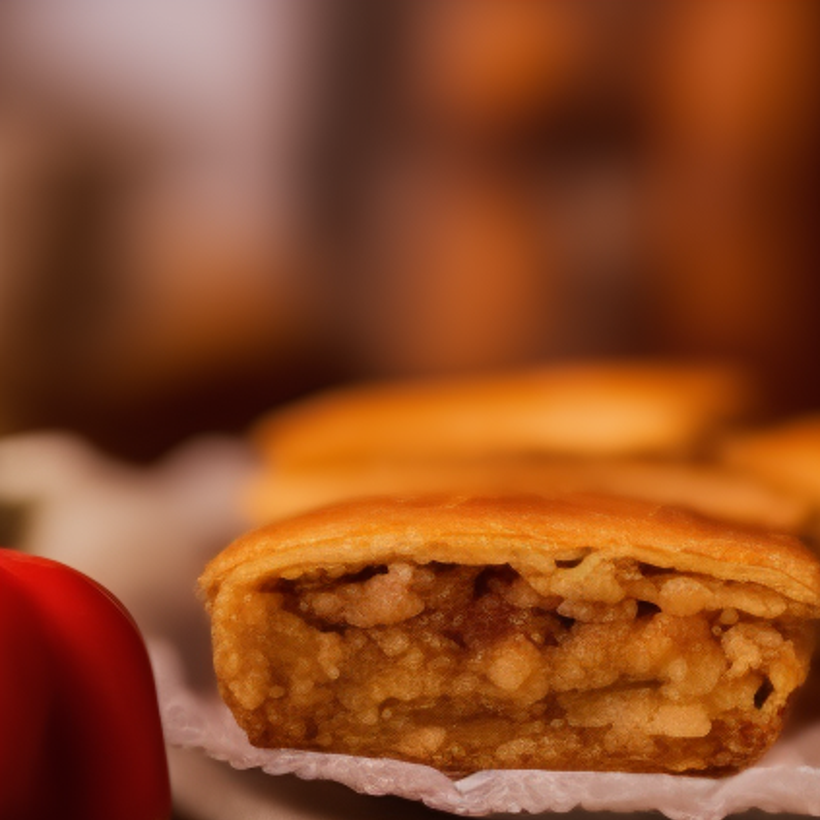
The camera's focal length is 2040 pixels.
Whats the length of the golden brown pastry at pixel x=516, y=630 It's 8.7 cm long.
What is the depth value of the top crust layer at pixel x=520, y=541? About 29.1 cm from the camera.
Find the distance between the golden brown pastry at pixel x=516, y=630 and the camera. Estimated at 29.6 cm.
